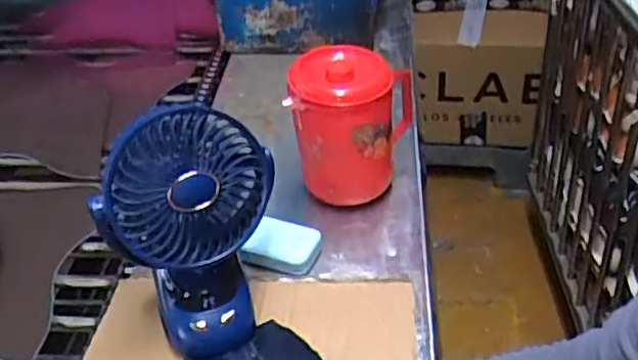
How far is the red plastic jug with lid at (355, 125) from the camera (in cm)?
77.2
